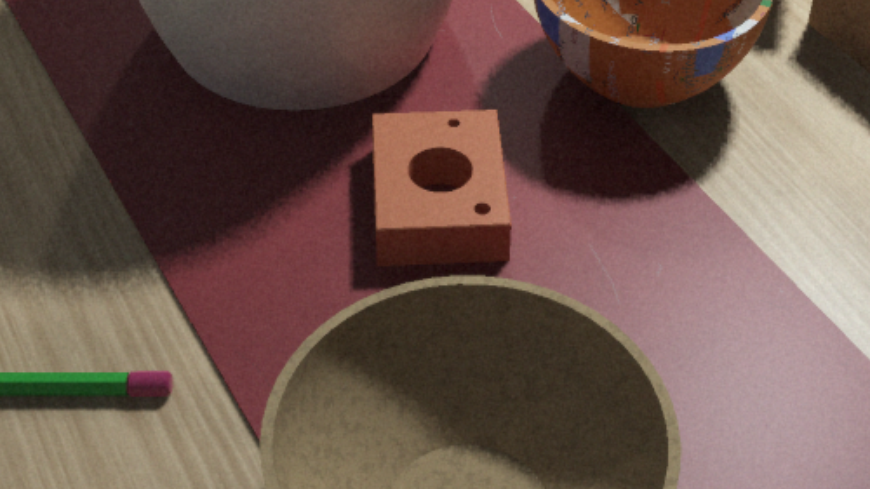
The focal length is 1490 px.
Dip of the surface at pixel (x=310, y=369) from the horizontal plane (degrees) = 78
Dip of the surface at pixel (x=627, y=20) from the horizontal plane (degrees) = 48
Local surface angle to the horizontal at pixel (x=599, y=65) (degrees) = 75
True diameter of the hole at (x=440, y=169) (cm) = 2.5
